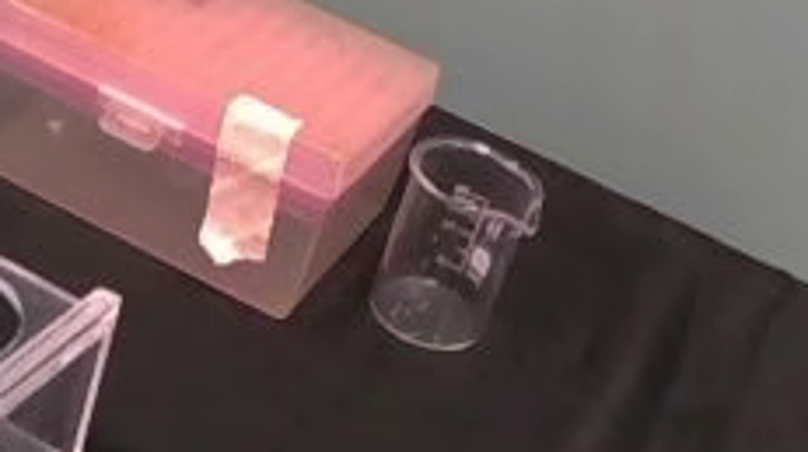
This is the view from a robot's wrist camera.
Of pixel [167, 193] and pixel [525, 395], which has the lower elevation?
pixel [525, 395]
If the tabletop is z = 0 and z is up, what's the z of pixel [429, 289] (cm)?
1.6
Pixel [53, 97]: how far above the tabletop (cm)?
3.3
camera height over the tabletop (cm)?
23.3
